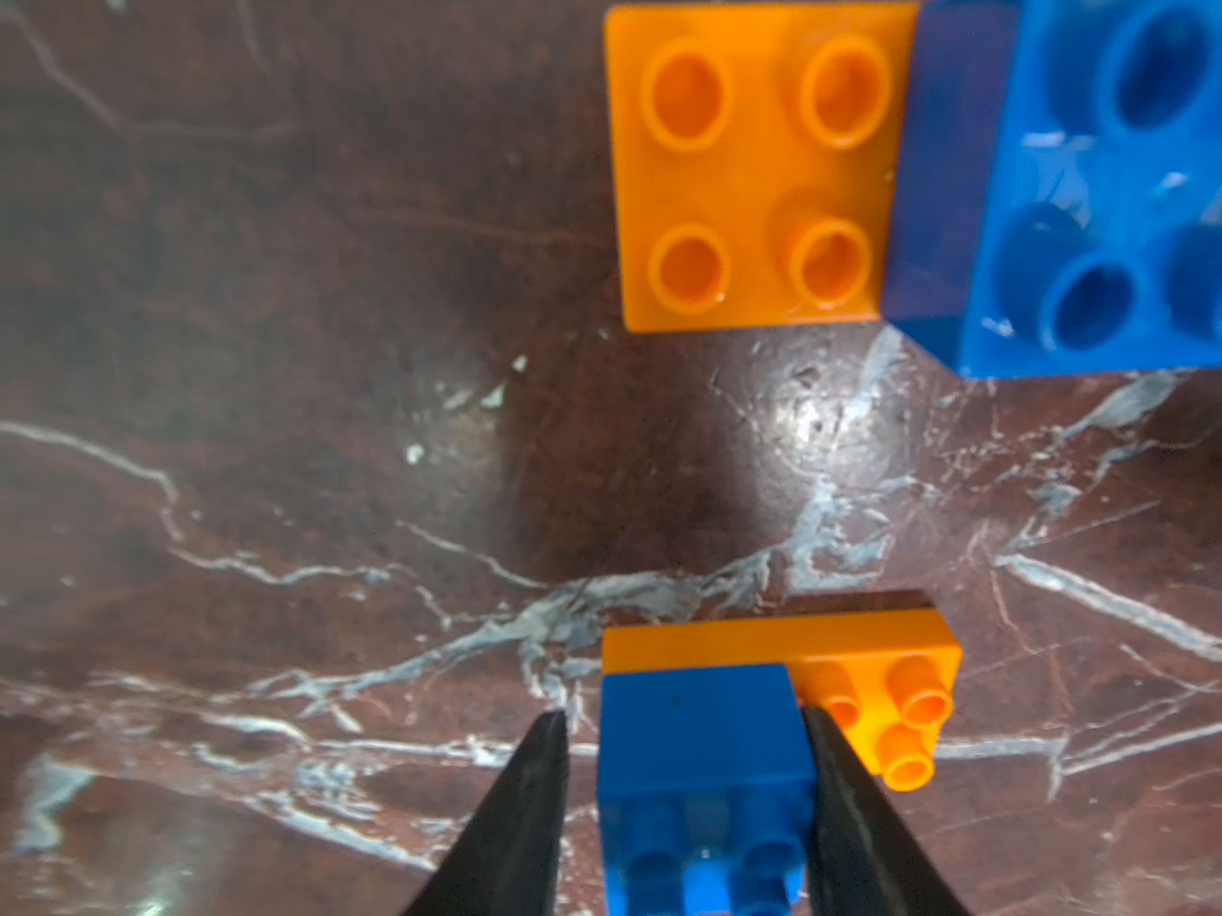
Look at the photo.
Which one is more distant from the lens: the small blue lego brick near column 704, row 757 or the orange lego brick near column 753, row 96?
The small blue lego brick is further.

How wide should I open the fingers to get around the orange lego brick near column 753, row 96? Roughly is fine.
It measures about 3 cm.

